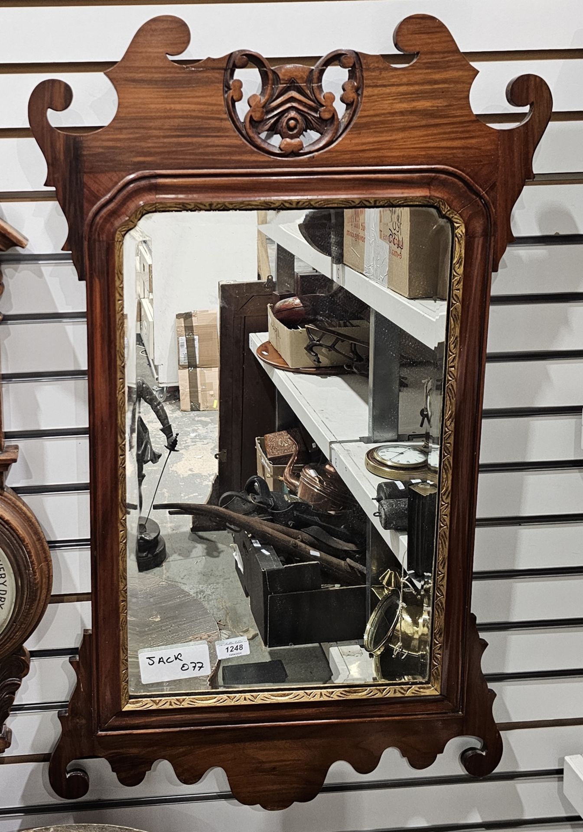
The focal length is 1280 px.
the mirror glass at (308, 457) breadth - 0.36 metres
